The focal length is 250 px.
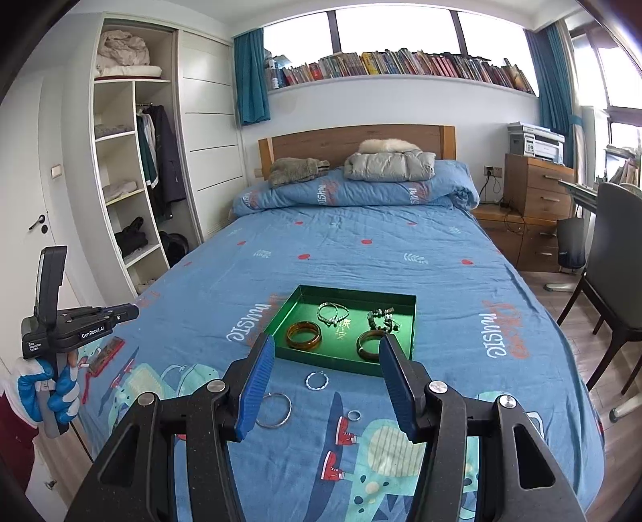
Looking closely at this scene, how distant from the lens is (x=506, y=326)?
0.447 meters

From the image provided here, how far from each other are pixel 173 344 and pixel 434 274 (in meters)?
0.747

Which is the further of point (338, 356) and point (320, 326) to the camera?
point (320, 326)

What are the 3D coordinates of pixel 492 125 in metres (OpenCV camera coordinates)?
(1.275, -1.143, 1.337)

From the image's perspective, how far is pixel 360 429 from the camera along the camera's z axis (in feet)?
1.046

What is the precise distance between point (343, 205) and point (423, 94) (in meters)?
1.128

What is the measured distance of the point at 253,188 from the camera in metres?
1.607

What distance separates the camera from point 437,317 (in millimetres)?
519

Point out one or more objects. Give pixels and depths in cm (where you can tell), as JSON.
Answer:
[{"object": "bed", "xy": [361, 257], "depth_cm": 82.3}, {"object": "windows", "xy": [393, 29]}]

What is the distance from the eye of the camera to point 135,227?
1.185 meters

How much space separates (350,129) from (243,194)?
3.038 ft

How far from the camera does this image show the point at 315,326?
0.517 metres

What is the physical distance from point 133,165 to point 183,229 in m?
0.661

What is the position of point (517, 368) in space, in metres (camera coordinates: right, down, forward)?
(0.364, 0.179, 0.344)

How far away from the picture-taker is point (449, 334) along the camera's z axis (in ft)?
1.523

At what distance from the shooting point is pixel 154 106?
3.609 feet

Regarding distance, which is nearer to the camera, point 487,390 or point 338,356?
point 487,390

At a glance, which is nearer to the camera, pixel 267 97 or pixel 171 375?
pixel 171 375
